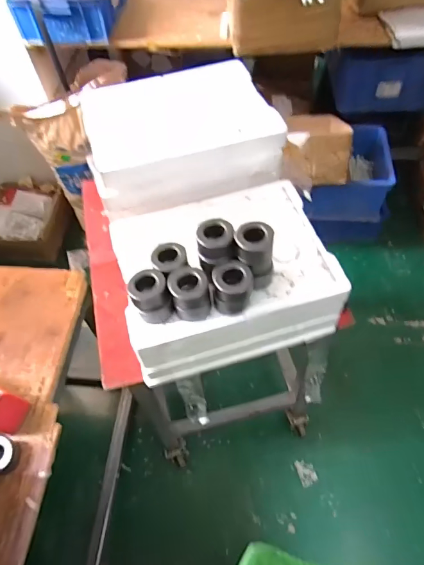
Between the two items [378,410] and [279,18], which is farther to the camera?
[378,410]

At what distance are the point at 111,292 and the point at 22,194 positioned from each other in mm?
1060

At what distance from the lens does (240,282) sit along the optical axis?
0.638 m

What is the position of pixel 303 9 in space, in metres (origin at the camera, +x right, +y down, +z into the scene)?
(0.246, -0.738, 1.105)

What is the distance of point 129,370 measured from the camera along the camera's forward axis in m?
0.803

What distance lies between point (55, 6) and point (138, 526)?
1584mm

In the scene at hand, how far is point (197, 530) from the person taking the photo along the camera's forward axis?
49.20 inches

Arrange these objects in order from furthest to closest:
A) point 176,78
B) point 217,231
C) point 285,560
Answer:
point 176,78, point 285,560, point 217,231

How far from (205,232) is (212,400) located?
3.206ft

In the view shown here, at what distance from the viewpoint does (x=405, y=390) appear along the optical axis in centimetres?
142.0

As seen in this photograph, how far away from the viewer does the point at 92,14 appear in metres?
1.247

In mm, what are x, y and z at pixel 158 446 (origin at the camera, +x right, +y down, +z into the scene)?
(-178, 539, 1346)

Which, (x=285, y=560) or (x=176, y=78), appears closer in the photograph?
(x=285, y=560)

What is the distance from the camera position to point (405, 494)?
4.015 feet

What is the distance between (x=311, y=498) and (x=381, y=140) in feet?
4.370

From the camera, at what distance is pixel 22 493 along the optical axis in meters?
0.725

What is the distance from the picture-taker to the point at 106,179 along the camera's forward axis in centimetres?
78.2

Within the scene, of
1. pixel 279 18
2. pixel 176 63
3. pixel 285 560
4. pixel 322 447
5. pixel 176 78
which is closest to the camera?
pixel 285 560

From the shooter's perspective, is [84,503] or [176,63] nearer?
[84,503]

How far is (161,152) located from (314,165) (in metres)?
0.851

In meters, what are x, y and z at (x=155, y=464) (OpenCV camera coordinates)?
(-0.183, 0.591, 1.327)

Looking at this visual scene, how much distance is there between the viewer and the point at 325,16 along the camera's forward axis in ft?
3.643

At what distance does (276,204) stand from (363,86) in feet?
4.033
